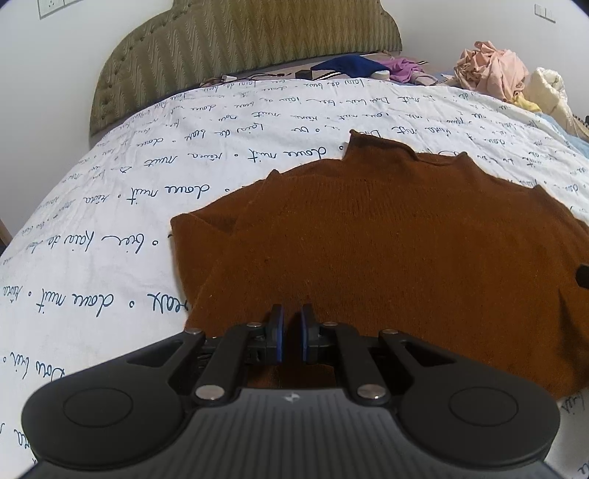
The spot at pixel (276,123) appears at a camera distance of 14.8 inches.
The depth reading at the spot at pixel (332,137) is 13.4 inches.
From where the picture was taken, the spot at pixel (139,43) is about 24.3 inches away.
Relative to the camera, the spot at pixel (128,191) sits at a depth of 10.6 inches.
